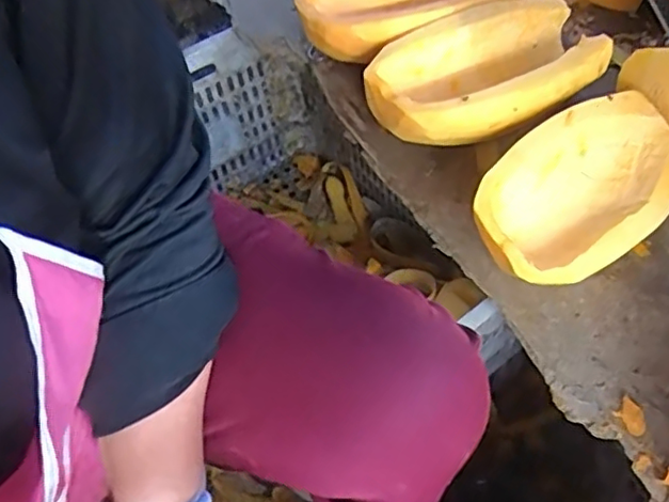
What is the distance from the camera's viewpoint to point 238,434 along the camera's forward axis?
0.41 m

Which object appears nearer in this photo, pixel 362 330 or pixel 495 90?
pixel 362 330

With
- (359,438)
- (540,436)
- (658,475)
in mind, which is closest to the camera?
(359,438)

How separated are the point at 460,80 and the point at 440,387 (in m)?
0.46

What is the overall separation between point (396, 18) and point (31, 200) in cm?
52.9

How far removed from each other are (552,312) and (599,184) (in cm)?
14.0

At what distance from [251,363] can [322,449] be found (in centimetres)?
6.7

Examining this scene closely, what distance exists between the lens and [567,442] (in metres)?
0.78

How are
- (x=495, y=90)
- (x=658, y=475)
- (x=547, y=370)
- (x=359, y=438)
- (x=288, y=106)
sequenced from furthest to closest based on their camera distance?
(x=288, y=106) > (x=495, y=90) > (x=547, y=370) > (x=658, y=475) > (x=359, y=438)

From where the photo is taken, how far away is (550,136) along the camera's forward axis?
24.14 inches

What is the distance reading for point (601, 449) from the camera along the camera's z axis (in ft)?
2.46

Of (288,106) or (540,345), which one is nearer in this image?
(540,345)

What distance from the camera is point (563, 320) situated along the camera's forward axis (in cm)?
57.9

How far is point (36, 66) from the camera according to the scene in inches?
9.93

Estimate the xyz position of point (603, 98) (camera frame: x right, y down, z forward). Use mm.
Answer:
(264, -149, 615)

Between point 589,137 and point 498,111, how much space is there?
9.5cm

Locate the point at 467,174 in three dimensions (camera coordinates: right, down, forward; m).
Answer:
(0.139, -0.079, 0.663)

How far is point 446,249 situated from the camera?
634mm

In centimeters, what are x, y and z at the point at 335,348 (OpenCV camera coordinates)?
(0.2, 5.8, 39.5)

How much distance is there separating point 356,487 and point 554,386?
0.758 ft

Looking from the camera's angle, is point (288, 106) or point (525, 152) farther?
point (288, 106)

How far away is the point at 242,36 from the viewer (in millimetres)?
862

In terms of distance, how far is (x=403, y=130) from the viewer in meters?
0.64
